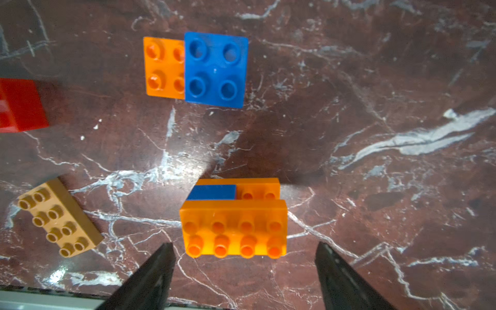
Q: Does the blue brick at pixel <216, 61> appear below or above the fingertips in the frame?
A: Above.
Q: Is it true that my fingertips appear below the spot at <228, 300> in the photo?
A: No.
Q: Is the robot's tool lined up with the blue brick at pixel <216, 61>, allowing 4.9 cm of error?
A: No.
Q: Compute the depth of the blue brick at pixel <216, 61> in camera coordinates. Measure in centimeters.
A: 8.8 cm.
